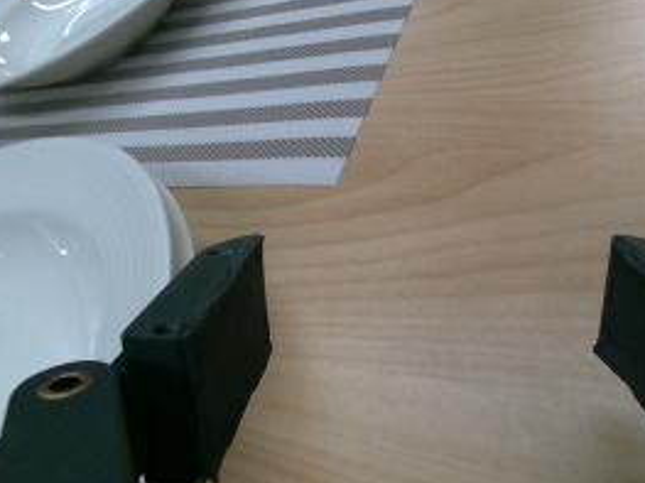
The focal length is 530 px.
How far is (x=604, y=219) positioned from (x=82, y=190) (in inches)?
6.49

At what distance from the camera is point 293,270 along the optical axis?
0.636 ft

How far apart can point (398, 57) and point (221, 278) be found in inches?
7.33

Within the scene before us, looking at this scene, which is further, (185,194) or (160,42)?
(160,42)

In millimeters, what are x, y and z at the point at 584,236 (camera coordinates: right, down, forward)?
(79, -1, 152)

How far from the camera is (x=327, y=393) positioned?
0.525 feet

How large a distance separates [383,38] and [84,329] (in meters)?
0.179

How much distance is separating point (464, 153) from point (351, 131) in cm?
5.3

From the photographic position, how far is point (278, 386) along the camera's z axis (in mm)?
169

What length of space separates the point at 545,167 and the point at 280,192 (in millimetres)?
104

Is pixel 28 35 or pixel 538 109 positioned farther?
pixel 28 35

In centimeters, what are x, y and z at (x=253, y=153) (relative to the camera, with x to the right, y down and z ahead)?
(-3.0, -3.9, 24.2)

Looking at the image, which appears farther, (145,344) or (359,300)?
(359,300)

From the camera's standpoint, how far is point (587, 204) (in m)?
0.158

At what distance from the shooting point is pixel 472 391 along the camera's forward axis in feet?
0.464

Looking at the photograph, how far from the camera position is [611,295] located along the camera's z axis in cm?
9.1

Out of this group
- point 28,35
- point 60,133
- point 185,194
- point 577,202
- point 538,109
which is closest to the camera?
point 577,202

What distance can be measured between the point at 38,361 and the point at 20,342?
1.1 cm

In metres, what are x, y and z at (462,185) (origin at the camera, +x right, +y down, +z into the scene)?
(0.050, -0.020, 0.183)

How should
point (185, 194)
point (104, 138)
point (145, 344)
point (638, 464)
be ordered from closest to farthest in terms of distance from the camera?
point (145, 344) → point (638, 464) → point (185, 194) → point (104, 138)

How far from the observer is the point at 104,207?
17.1 centimetres

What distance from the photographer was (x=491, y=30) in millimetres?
225

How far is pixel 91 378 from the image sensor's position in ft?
0.235
